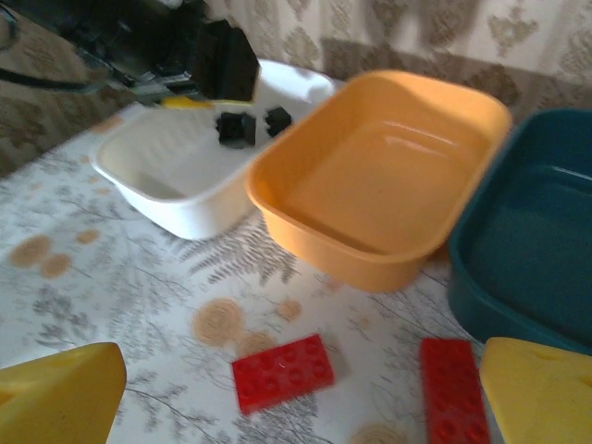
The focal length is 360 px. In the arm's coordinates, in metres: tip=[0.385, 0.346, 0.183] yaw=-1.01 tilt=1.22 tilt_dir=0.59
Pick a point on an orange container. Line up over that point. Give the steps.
Orange container: at (379, 177)
Where the gripper would land: below the picture
Offset right in the picture ~ 0.072 m
Offset up in the picture ~ 0.255 m
Picture right, in the arm's axes = (cos(yaw), sin(yaw)) = (cos(-1.01), sin(-1.01)) = (0.532, -0.847)
Picture up, in the arm's axes = (-sin(yaw), cos(yaw)) = (0.847, 0.532)
Move = offset right * picture right + offset up * picture up = 0.072 * (0.532, -0.847) + 0.255 * (0.847, 0.532) = (0.254, 0.075) m
New position = tip + move = (0.385, 0.346) + (0.254, 0.075) = (0.639, 0.421) m
Distance to move = sqrt(0.254**2 + 0.075**2) = 0.265 m
Lined up already (within 0.02 m)? 0.265 >= 0.02, so no
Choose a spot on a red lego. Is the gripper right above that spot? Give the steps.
Red lego: at (282, 373)
Where the gripper would land: below the picture
Offset right in the picture ~ -0.025 m
Offset up in the picture ~ 0.055 m
Picture right, in the arm's axes = (cos(yaw), sin(yaw)) = (cos(-1.01), sin(-1.01)) = (0.532, -0.847)
Picture up, in the arm's axes = (-sin(yaw), cos(yaw)) = (0.847, 0.532)
Move = offset right * picture right + offset up * picture up = -0.025 * (0.532, -0.847) + 0.055 * (0.847, 0.532) = (0.033, 0.050) m
New position = tip + move = (0.385, 0.346) + (0.033, 0.050) = (0.418, 0.396) m
Distance to move = sqrt(0.033**2 + 0.050**2) = 0.060 m
Lined up (within 0.02 m)? 0.060 >= 0.02, so no
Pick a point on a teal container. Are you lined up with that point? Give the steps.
Teal container: at (532, 232)
Where the gripper would land: below the picture
Offset right in the picture ~ 0.191 m
Offset up in the picture ~ 0.171 m
Picture right, in the arm's axes = (cos(yaw), sin(yaw)) = (cos(-1.01), sin(-1.01)) = (0.532, -0.847)
Picture up, in the arm's axes = (-sin(yaw), cos(yaw)) = (0.847, 0.532)
Move = offset right * picture right + offset up * picture up = 0.191 * (0.532, -0.847) + 0.171 * (0.847, 0.532) = (0.246, -0.071) m
New position = tip + move = (0.385, 0.346) + (0.246, -0.071) = (0.631, 0.275) m
Distance to move = sqrt(0.246**2 + (-0.071)**2) = 0.256 m
Lined up (within 0.02 m)? 0.256 >= 0.02, so no
